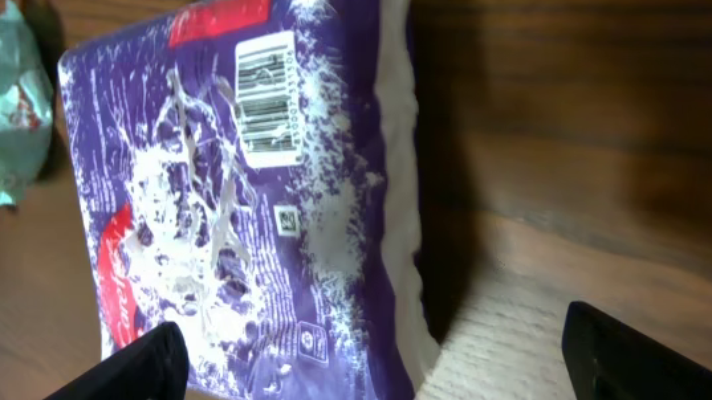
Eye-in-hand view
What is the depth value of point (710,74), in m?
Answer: 0.105 m
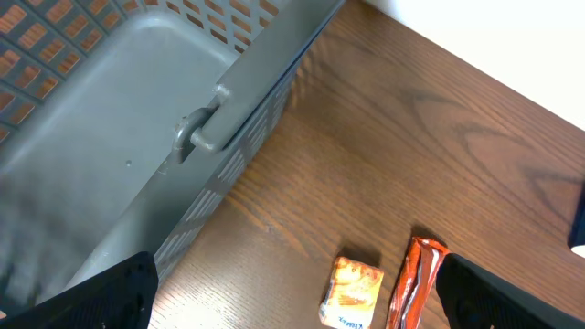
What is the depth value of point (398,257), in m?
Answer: 0.367 m
